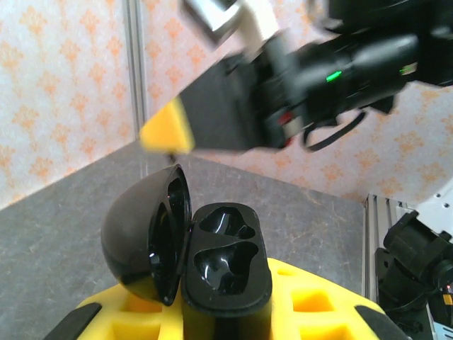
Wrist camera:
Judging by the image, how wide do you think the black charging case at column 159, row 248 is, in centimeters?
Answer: around 4.2 cm
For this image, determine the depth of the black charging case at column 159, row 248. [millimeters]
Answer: around 61 mm
